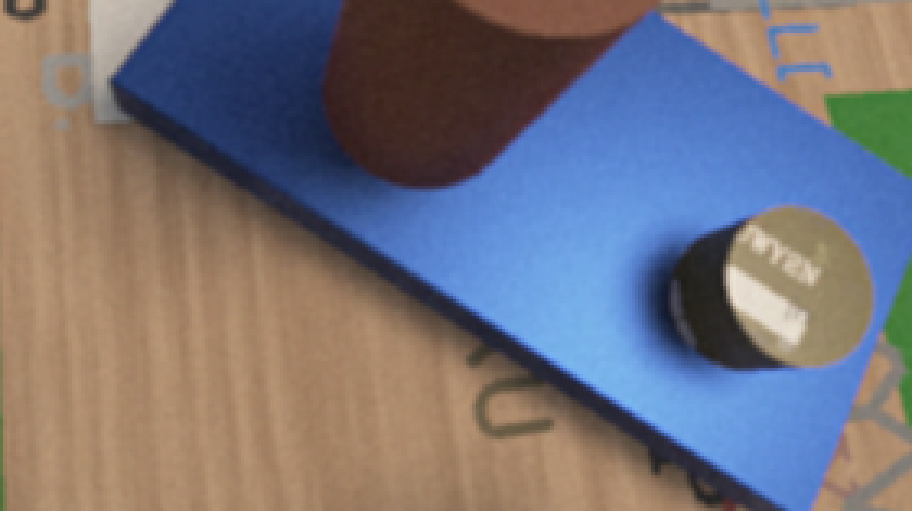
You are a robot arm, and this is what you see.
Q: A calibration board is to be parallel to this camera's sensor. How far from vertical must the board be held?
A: 73°.
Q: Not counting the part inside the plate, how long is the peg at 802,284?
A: 1.6 centimeters.
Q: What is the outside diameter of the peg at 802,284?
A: 2.2 centimeters.
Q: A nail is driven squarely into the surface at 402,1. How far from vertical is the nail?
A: 90°.
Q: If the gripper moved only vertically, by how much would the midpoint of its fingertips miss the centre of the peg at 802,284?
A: 7.3 centimeters.
